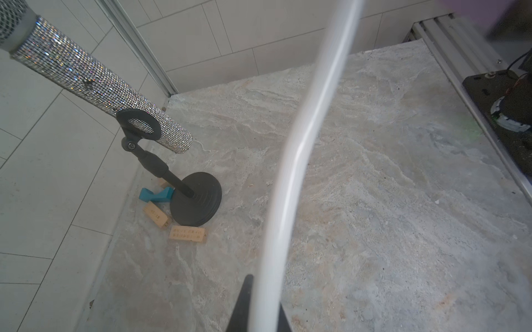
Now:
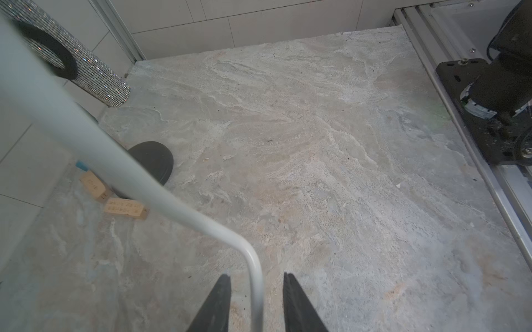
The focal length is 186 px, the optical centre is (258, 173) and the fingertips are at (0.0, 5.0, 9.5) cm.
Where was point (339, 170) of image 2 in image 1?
[377, 189]
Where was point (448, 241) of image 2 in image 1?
[492, 253]
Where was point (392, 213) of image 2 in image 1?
[434, 229]
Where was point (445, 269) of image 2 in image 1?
[492, 280]
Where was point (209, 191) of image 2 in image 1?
[258, 214]
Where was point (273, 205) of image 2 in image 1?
[319, 225]
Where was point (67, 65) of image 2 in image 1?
[155, 130]
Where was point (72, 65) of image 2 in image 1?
[158, 129]
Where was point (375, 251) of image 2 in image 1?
[422, 265]
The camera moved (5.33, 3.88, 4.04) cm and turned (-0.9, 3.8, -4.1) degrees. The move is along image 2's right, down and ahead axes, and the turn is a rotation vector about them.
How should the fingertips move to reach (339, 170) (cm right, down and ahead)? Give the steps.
Same point in image 1: (377, 189)
Lens distortion: small
Without the rotation = (377, 189) rotated by (0.9, -3.8, 4.1) degrees = (359, 193)
Disparity in y = 193 − 170 = 23 px
Pixels from centre = 193 − 173 = 20 px
Depth = (focal length × move down − pixels from centre × move ahead) ÷ disparity = (186 × 3.88 − 20 × 4.04) ÷ 23 = (721.68 − 80.8) ÷ 23 = 640.88 ÷ 23 = 27.9 cm
Right of the camera = (x − centre x) × depth ÷ focal length = (339 − 258) × 27.9 ÷ 186 = 12.2 cm
Down from the camera = (y − centre y) × depth ÷ focal length = (170 − 173) × 27.9 ÷ 186 = -0.4 cm
Offset = (right, down, depth) − fingertips = (12.2, -0.4, 27.9) − (0.0, 5.0, 9.5) = (12.2, -5.4, 18.4) cm
Between the fingers? no
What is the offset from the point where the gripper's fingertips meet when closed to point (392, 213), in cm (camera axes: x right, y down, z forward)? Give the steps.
Same point in image 1: (434, 229)
Lens distortion: small, but non-square pixels can throw off triangulation
Depth ≈ 24.7 cm
Right of the camera ≈ 17.8 cm
Down from the camera ≈ 5.0 cm
Offset = (right, down, depth) − fingertips = (17.8, 5.0, 24.7) − (0.0, 5.0, 9.5) = (17.8, 0.0, 15.2) cm
Between the fingers? no
